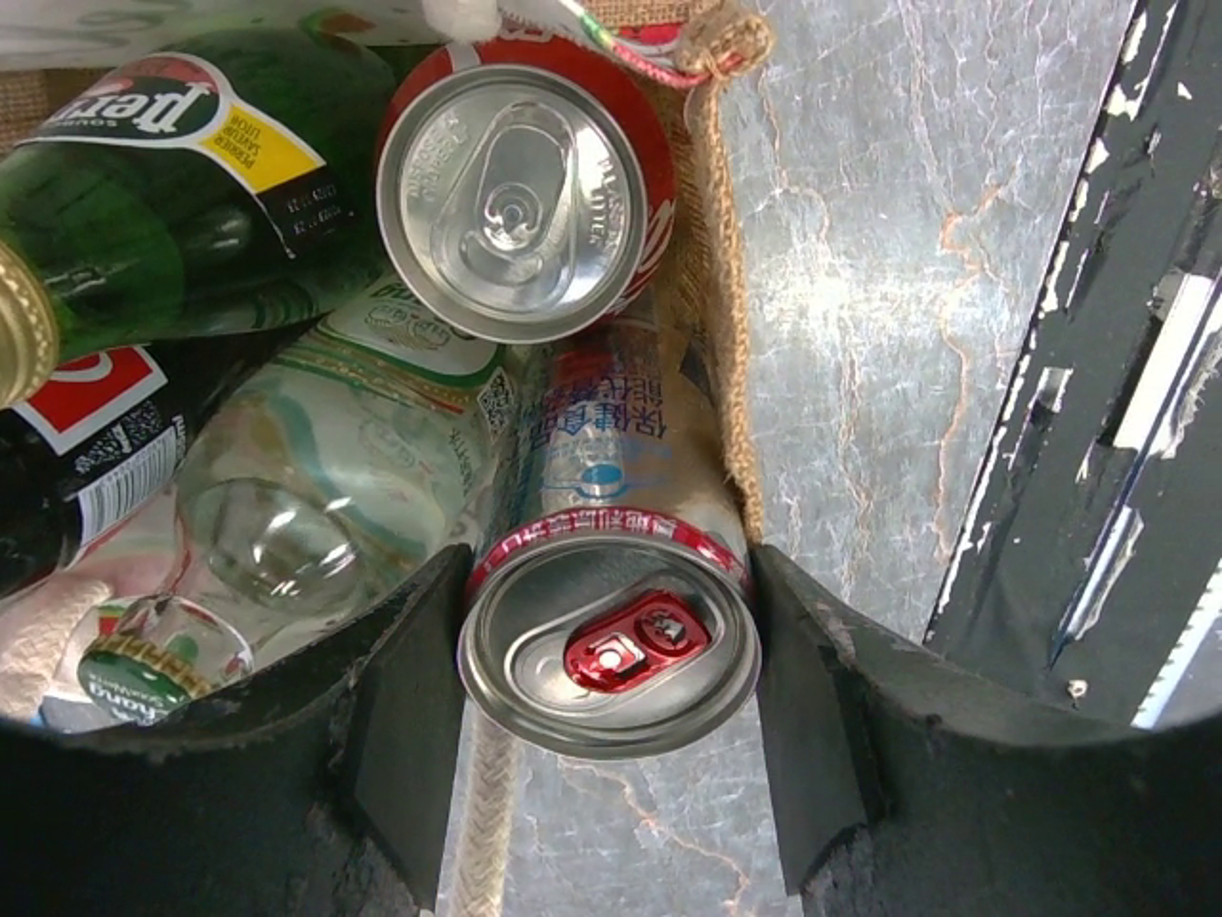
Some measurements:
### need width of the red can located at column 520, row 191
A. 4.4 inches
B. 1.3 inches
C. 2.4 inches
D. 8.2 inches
C

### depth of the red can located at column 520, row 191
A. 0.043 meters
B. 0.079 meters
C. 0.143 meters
C

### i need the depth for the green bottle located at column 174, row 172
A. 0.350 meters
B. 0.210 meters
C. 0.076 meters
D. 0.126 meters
D

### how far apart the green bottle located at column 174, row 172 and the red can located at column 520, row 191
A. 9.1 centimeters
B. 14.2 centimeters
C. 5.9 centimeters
C

